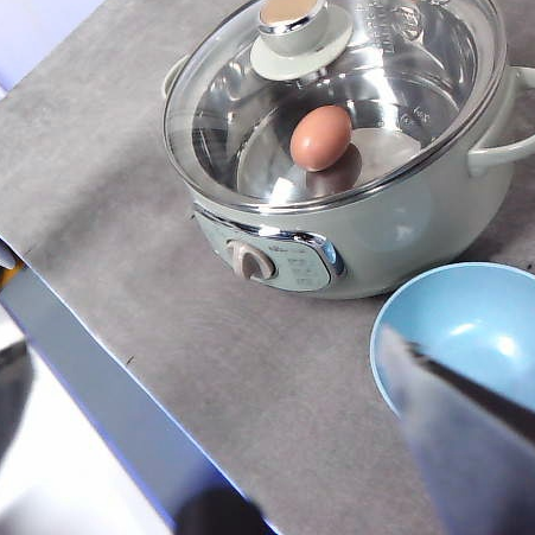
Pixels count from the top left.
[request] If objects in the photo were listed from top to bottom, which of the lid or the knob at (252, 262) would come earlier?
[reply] the lid
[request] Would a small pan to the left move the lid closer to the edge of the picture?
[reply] yes
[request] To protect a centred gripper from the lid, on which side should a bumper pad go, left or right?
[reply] right
